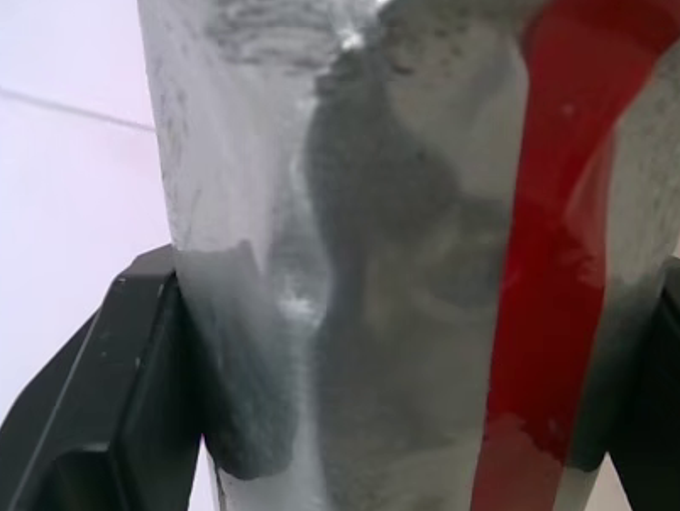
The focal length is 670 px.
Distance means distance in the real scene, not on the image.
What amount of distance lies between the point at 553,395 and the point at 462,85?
1.30 inches

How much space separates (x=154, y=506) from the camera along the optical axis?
6.8 centimetres

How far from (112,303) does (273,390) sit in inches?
0.82

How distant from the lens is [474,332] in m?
0.062

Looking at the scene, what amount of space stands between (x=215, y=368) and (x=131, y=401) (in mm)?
11

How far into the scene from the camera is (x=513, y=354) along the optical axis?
0.212ft

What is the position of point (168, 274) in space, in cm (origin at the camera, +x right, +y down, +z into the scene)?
(-2.0, 0.2, 7.7)

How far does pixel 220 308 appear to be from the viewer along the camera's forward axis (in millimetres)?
66

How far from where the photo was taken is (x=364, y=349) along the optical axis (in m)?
0.062

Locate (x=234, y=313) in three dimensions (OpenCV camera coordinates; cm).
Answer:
(-1.0, 0.6, 6.5)

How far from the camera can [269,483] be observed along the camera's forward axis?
7.5 centimetres

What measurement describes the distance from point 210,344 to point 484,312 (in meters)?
0.029

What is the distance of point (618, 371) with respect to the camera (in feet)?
0.240

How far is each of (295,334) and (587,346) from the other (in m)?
0.029

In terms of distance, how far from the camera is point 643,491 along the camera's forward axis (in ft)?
0.254

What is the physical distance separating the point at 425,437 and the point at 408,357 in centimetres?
1.1

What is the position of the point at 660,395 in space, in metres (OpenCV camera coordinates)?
(0.035, 0.015, 0.073)

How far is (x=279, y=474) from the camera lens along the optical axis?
0.239 ft
